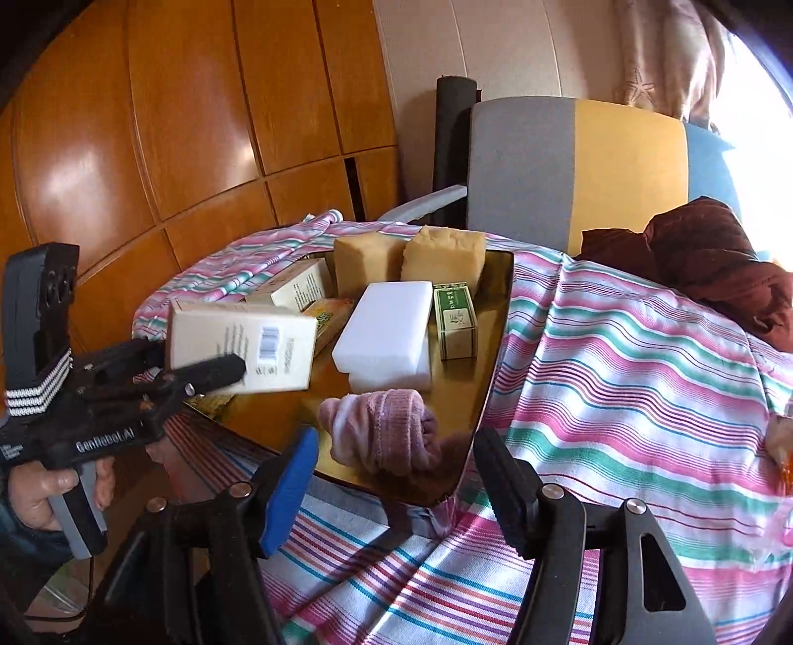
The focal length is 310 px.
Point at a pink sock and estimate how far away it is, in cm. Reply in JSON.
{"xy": [381, 430], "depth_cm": 14.6}
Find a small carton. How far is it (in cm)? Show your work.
Pixel: (455, 316)
Opposite edges: (436, 323), (476, 318)
Apparent span = √((476 − 436)² + (323 − 318)²) = 40 px
Actual span ≈ 3.1 cm
Depth = focal length × actual span ÷ apparent span = 310 × 3.1 ÷ 40 = 24.0 cm
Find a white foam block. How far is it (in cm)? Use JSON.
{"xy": [378, 348], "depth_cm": 20.6}
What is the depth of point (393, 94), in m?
1.094
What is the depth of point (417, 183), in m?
1.349
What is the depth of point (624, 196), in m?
0.612
